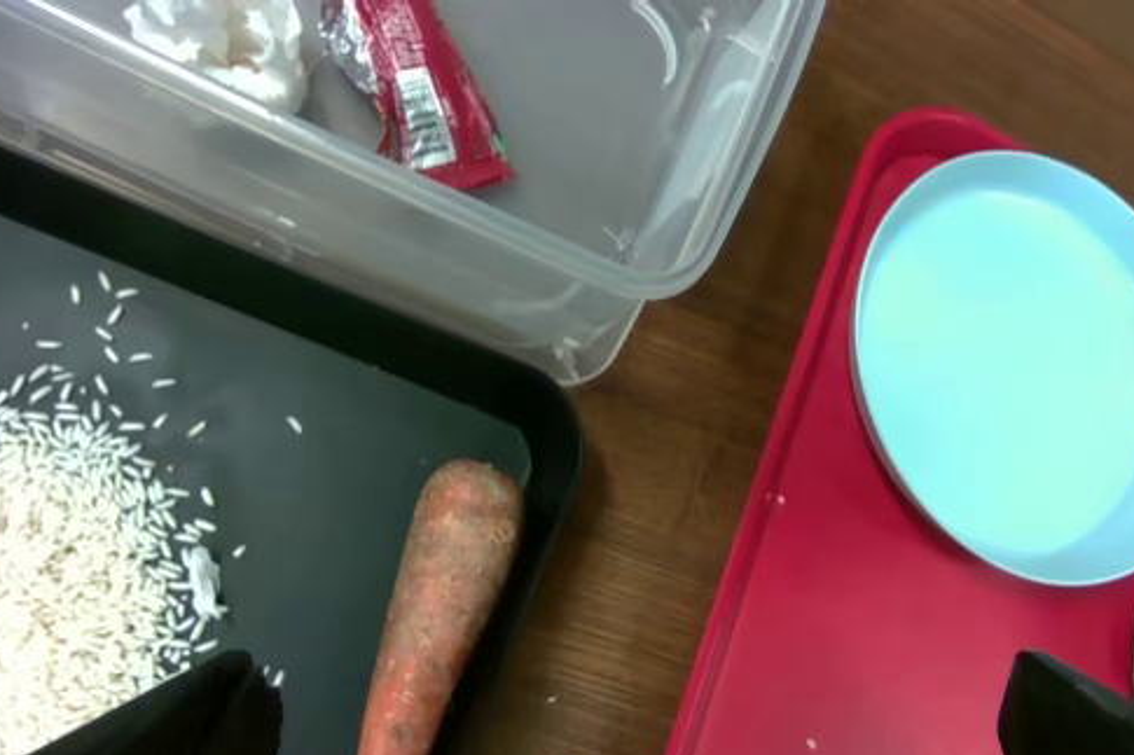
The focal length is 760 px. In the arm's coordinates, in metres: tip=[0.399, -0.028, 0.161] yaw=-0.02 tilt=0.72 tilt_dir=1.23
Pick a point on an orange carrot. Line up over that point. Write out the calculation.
Orange carrot: pixel (429, 620)
Spot straight below the gripper: (500, 629)
Error right in the image: about -0.023 m
Error up in the image: about 0.003 m
Image right, in the arm's axes = (cos(yaw), sin(yaw)) = (cos(-0.02), sin(-0.02)) = (1.000, -0.020)
Image up, in the arm's axes = (-sin(yaw), cos(yaw)) = (0.020, 1.000)
Move = error right * image right + error up * image up = -0.023 * (1.000, -0.020) + 0.003 * (0.020, 1.000) = (-0.023, 0.003) m
Target = tip + move = (0.399, -0.028) + (-0.023, 0.003) = (0.376, -0.025) m
Distance to move = sqrt((-0.023)^2 + 0.003^2) = 0.023 m
Lined up before the move (within 0.02 m)? 0.023 >= 0.02, so no
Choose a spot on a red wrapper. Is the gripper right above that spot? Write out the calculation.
Red wrapper: pixel (417, 94)
Spot straight below the gripper: (500, 629)
Error right in the image: about -0.040 m
Error up in the image: about 0.182 m
Image right, in the arm's axes = (cos(yaw), sin(yaw)) = (cos(-0.02), sin(-0.02)) = (1.000, -0.020)
Image up, in the arm's axes = (-sin(yaw), cos(yaw)) = (0.020, 1.000)
Move = error right * image right + error up * image up = -0.040 * (1.000, -0.020) + 0.182 * (0.020, 1.000) = (-0.036, 0.183) m
Target = tip + move = (0.399, -0.028) + (-0.036, 0.183) = (0.363, 0.155) m
Distance to move = sqrt((-0.036)^2 + 0.183^2) = 0.187 m
Lined up (within 0.02 m)? 0.187 >= 0.02, so no
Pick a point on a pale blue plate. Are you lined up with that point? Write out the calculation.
Pale blue plate: pixel (1039, 363)
Spot straight below the gripper: (500, 629)
Error right in the image: about 0.235 m
Error up in the image: about 0.114 m
Image right, in the arm's axes = (cos(yaw), sin(yaw)) = (cos(-0.02), sin(-0.02)) = (1.000, -0.020)
Image up, in the arm's axes = (-sin(yaw), cos(yaw)) = (0.020, 1.000)
Move = error right * image right + error up * image up = 0.235 * (1.000, -0.020) + 0.114 * (0.020, 1.000) = (0.237, 0.109) m
Target = tip + move = (0.399, -0.028) + (0.237, 0.109) = (0.636, 0.081) m
Distance to move = sqrt(0.237^2 + 0.109^2) = 0.261 m
Lined up (within 0.02 m)? 0.261 >= 0.02, so no
